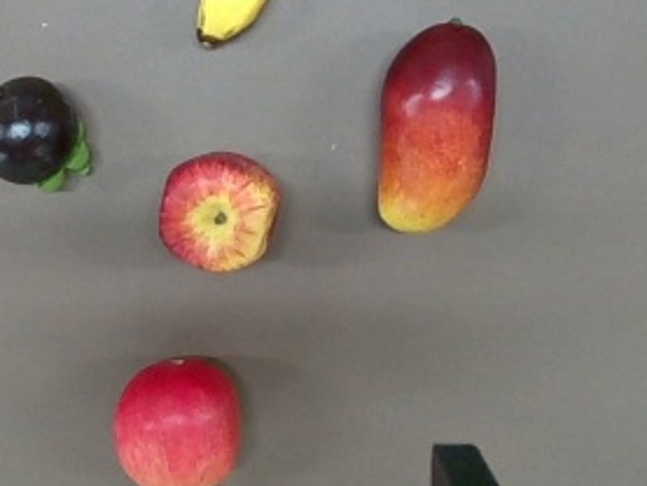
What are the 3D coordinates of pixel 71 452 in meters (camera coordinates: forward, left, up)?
(0.594, 0.164, -0.135)

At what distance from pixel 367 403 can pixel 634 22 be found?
28.1 centimetres

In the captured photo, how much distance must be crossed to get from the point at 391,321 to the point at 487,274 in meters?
0.065

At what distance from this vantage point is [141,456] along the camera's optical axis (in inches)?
20.63

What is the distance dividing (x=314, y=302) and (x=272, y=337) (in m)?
0.035

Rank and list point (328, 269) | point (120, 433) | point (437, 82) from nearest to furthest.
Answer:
point (437, 82) → point (120, 433) → point (328, 269)

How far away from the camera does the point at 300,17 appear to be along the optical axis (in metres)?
0.528

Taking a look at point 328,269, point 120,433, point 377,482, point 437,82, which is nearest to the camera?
point 437,82

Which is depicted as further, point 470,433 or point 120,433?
point 470,433

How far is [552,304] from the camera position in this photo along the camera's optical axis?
0.578 meters

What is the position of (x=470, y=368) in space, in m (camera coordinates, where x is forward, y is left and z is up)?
(0.588, -0.089, -0.075)

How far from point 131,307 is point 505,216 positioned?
23.7cm

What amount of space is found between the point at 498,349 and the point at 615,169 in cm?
13.0

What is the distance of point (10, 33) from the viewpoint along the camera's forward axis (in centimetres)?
52.2

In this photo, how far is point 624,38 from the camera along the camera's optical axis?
538 mm

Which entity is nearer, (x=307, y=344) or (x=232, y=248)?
(x=232, y=248)

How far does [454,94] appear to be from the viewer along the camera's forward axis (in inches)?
19.11

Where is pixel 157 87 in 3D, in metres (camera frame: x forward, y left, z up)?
(0.535, 0.100, 0.094)

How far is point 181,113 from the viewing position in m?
0.540

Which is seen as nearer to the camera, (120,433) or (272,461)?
(120,433)

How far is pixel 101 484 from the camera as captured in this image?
60.1 centimetres

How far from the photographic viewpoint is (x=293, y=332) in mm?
578

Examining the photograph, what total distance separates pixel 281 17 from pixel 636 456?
35.1cm
